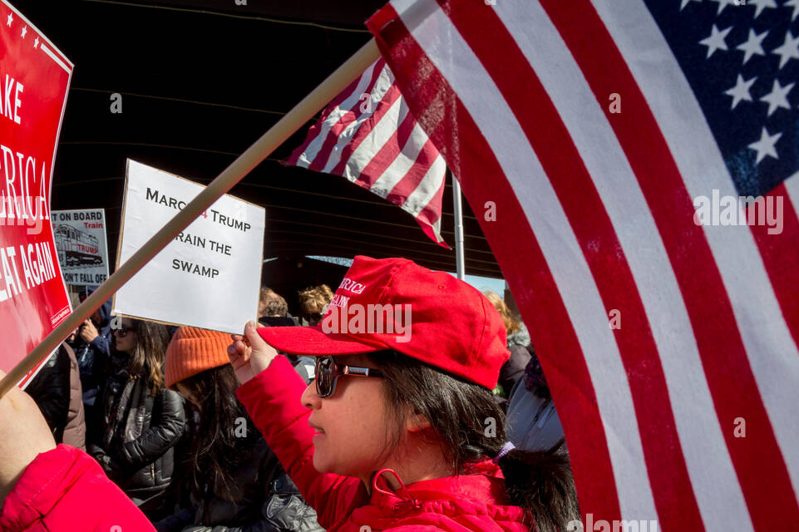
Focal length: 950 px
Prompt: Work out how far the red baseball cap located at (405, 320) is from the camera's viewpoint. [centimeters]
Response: 112.2 cm

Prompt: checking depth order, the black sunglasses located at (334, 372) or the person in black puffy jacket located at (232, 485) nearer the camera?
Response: the black sunglasses

